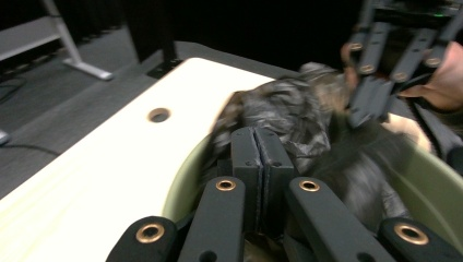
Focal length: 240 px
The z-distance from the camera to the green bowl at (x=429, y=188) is 0.188 metres.
